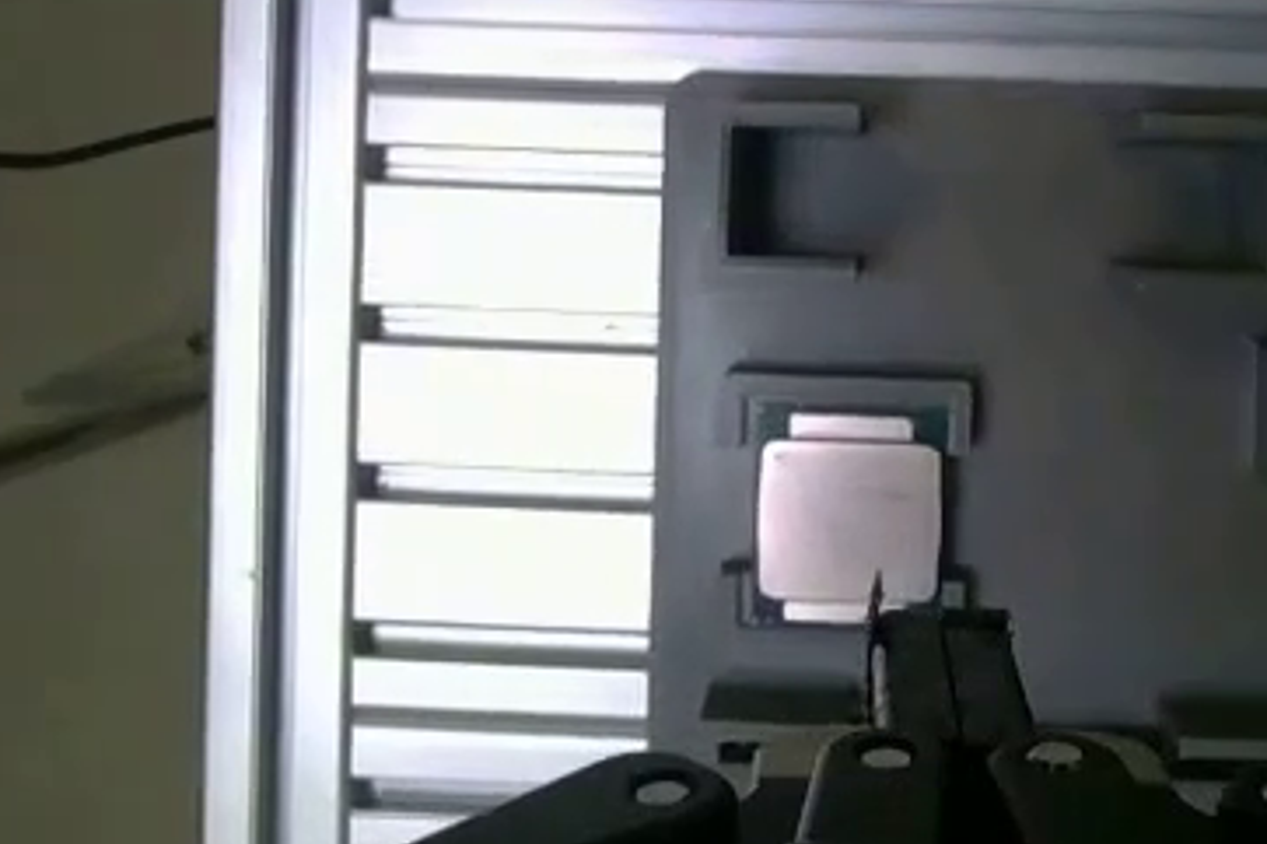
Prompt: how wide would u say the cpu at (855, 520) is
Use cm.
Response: 4.4 cm

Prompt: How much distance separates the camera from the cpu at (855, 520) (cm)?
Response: 32.0 cm

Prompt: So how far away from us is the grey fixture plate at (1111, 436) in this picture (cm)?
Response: 33.4 cm

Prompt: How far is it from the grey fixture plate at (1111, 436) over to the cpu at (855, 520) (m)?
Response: 0.066 m

